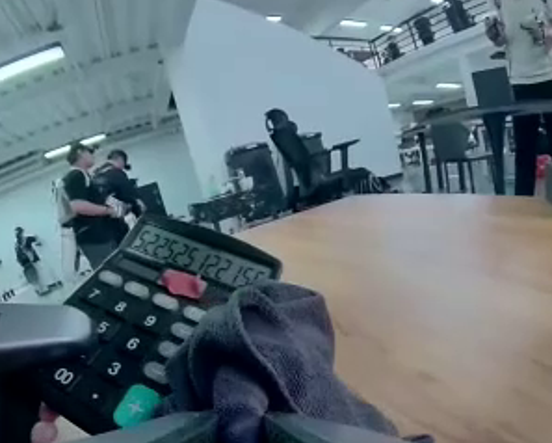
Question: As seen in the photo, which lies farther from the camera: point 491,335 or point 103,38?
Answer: Point 103,38 is more distant.

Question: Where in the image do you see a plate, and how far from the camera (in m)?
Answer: I don't see any plate in this image.

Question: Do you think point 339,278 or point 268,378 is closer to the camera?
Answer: I'd say point 268,378.

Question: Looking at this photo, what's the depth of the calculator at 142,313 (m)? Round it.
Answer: Looks like 0.14 meters.

